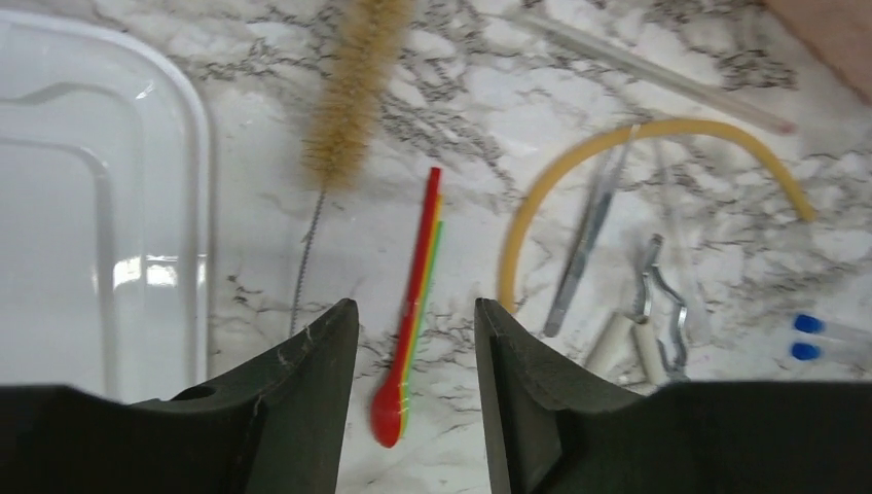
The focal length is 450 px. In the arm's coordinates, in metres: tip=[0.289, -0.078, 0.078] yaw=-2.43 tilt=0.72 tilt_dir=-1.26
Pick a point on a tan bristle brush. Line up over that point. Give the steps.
Tan bristle brush: at (376, 20)
Going straight down, the gripper lands at: (377, 263)
Gap right in the picture ~ 0.001 m
Gap up in the picture ~ 0.106 m
Picture right, in the arm's axes = (cos(yaw), sin(yaw)) = (cos(-2.43), sin(-2.43)) = (-0.757, -0.653)
Picture up, in the arm's axes = (-sin(yaw), cos(yaw)) = (0.653, -0.757)
Move = gap right * picture right + gap up * picture up = 0.001 * (-0.757, -0.653) + 0.106 * (0.653, -0.757) = (0.068, -0.081) m
Target = tip + move = (0.289, -0.078) + (0.068, -0.081) = (0.357, -0.159) m
Distance to move = sqrt(0.068**2 + (-0.081)**2) = 0.106 m
Already lined up (within 0.02 m)? 0.106 >= 0.02, so no
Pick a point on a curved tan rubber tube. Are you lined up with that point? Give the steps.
Curved tan rubber tube: at (682, 126)
Going straight down, the gripper lands at: (377, 263)
Gap right in the picture ~ 0.175 m
Gap up in the picture ~ 0.067 m
Picture right, in the arm's axes = (cos(yaw), sin(yaw)) = (cos(-2.43), sin(-2.43)) = (-0.757, -0.653)
Picture up, in the arm's axes = (-sin(yaw), cos(yaw)) = (0.653, -0.757)
Move = gap right * picture right + gap up * picture up = 0.175 * (-0.757, -0.653) + 0.067 * (0.653, -0.757) = (-0.089, -0.165) m
Target = tip + move = (0.289, -0.078) + (-0.089, -0.165) = (0.200, -0.243) m
Distance to move = sqrt((-0.089)**2 + (-0.165)**2) = 0.187 m
Lined up (within 0.02 m)? 0.187 >= 0.02, so no
